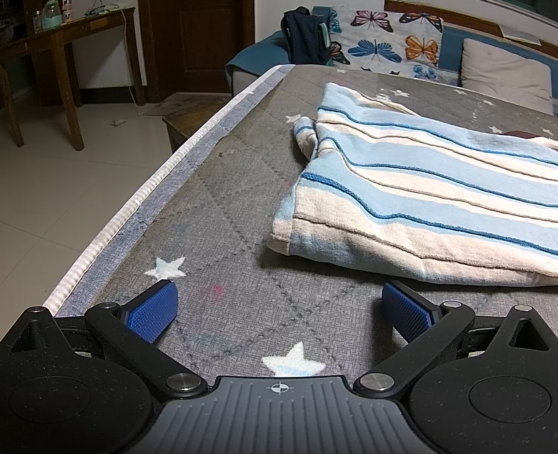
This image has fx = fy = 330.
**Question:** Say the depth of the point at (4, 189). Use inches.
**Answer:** 58.4 in

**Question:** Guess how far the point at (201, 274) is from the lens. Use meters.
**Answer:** 0.178 m

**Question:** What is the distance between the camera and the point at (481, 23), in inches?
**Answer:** 59.6 in

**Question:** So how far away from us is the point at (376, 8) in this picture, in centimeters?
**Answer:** 160.5 cm

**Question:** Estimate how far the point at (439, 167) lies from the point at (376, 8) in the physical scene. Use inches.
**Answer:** 75.9 in

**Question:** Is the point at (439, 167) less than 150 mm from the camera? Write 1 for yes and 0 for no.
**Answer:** 0

